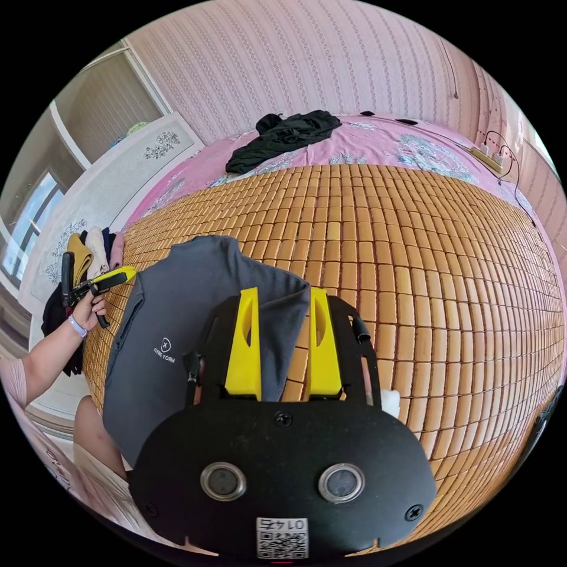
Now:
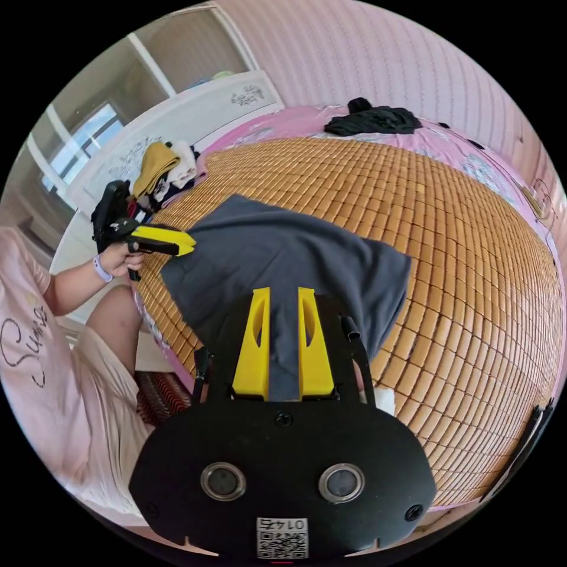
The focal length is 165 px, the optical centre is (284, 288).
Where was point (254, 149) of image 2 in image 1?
[161, 216]
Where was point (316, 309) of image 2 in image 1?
moved
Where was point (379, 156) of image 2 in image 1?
[281, 187]
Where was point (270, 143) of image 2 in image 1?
[175, 204]
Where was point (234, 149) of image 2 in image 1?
[148, 218]
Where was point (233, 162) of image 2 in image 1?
[143, 240]
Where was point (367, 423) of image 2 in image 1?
on the gripper
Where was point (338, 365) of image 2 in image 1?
on the gripper
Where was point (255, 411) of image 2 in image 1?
on the gripper
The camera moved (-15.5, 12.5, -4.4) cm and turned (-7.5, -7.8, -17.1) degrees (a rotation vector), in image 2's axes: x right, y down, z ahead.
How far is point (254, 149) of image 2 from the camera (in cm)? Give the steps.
Match in image 1: (161, 216)
Lens distortion: too large to triangulate
Depth by eye ≈ 51.6 cm
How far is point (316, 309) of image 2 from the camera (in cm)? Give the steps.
Match in image 1: it moved, so can't triangulate
Depth by eye ≈ 9.4 cm
